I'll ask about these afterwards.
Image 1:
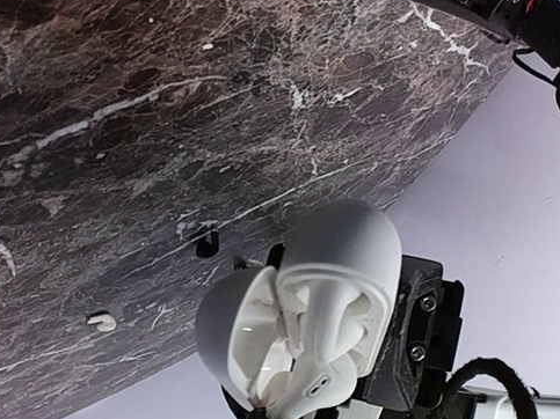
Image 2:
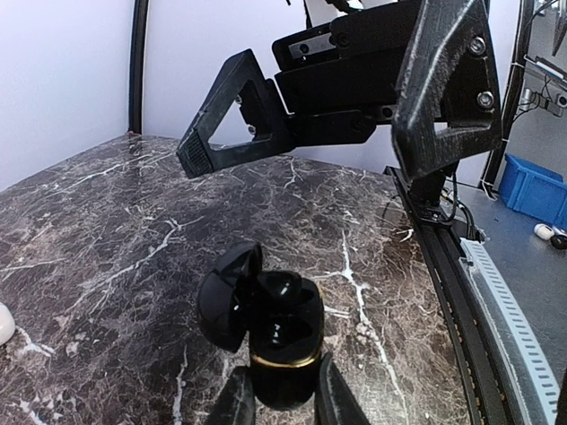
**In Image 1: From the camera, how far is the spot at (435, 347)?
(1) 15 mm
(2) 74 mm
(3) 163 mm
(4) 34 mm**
3

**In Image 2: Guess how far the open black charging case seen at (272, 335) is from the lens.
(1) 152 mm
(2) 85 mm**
2

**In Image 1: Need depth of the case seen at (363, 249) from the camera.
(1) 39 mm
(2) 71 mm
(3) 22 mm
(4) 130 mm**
2

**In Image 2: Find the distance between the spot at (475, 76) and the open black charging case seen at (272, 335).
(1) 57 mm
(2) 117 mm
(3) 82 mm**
2

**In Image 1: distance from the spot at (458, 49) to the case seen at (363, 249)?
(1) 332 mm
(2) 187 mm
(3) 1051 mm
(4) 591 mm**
1

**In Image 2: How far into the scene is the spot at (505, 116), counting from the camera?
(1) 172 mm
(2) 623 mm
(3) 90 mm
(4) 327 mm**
2

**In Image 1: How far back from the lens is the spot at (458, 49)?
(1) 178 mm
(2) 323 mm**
2

